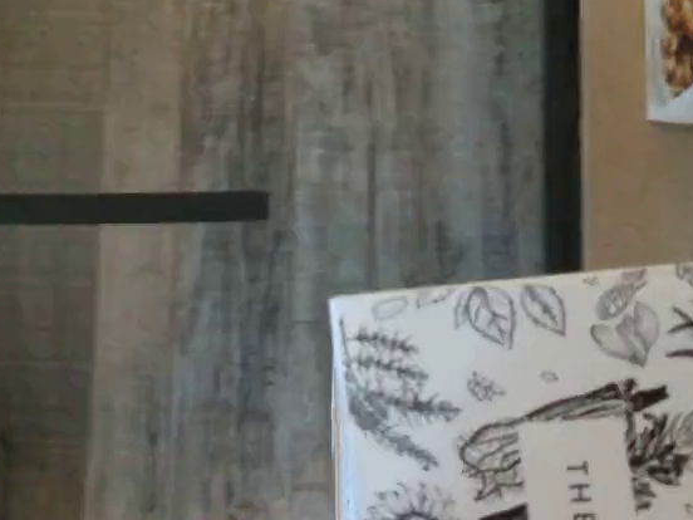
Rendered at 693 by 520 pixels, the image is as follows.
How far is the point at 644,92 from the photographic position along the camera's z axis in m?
0.396

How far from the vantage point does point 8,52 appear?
473mm

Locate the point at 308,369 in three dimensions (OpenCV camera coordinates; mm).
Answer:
(-23, 65, 446)

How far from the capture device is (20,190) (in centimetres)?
45.9

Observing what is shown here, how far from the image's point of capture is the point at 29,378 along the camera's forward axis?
0.443 meters

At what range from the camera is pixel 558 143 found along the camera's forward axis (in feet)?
1.529

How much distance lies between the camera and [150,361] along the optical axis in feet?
1.463

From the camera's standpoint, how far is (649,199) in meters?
0.389

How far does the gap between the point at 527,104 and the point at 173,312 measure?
0.822 feet

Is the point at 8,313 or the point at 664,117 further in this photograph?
the point at 8,313

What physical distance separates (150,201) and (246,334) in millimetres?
101

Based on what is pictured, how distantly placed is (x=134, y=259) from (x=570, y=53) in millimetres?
285

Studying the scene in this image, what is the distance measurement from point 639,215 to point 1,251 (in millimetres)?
361

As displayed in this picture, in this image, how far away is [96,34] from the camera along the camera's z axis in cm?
47.5

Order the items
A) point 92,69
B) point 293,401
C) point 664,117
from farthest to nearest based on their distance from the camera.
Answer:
point 92,69, point 293,401, point 664,117

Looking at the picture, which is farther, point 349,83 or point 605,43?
point 349,83

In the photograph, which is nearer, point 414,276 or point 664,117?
point 664,117

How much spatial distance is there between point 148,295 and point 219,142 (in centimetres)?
10.3

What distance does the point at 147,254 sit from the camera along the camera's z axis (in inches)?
17.92

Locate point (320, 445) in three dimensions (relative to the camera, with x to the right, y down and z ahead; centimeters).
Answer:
(-1.5, 10.8, 44.0)

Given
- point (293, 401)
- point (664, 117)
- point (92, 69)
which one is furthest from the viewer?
point (92, 69)

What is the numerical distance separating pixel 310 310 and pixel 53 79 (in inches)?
8.43

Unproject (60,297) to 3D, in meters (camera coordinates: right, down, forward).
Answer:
(-0.170, 0.022, 0.451)
